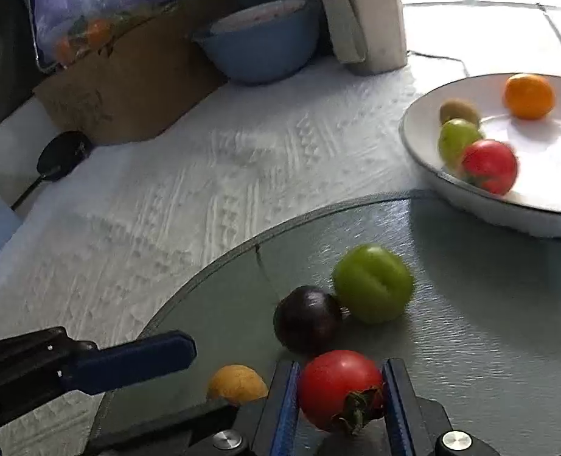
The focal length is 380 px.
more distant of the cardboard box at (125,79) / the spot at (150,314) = The cardboard box at (125,79).
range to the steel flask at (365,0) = 0.31 m.
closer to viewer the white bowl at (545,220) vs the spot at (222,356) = The white bowl at (545,220).
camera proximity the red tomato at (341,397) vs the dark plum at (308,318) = The red tomato.
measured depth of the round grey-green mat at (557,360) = 0.11 m.
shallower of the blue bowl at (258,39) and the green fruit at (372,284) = The green fruit.
